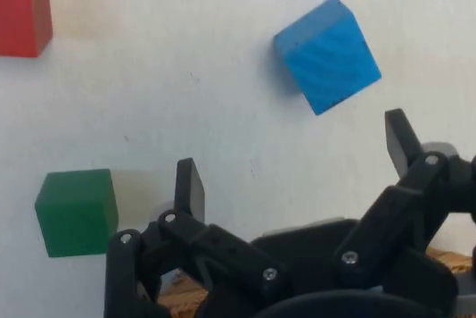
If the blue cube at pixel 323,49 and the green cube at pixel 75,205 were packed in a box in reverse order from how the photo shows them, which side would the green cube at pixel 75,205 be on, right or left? Right
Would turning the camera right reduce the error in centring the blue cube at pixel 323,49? Yes
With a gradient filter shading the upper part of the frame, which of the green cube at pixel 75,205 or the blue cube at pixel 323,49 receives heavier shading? The blue cube
